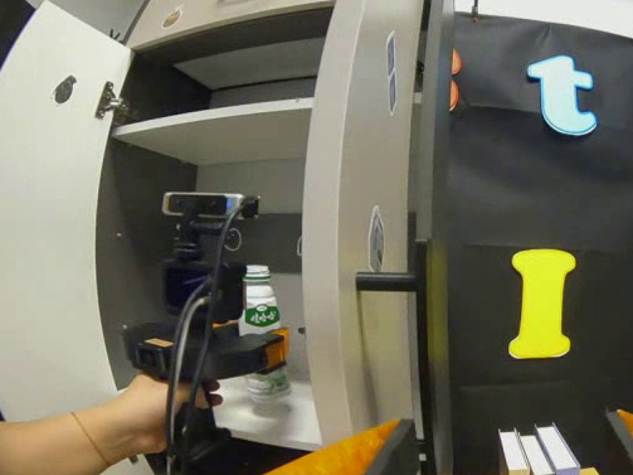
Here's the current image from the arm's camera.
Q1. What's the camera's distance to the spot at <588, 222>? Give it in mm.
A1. The spot at <588, 222> sits about 863 mm away.

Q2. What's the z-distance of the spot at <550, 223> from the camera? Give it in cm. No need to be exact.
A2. About 89 cm.

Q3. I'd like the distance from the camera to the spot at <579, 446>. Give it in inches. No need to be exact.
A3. The depth is 33 in.

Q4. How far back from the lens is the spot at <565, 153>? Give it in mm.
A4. Depth: 884 mm.

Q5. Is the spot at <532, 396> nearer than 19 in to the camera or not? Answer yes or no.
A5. No

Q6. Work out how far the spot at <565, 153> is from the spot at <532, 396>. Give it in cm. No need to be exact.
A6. It's about 77 cm.

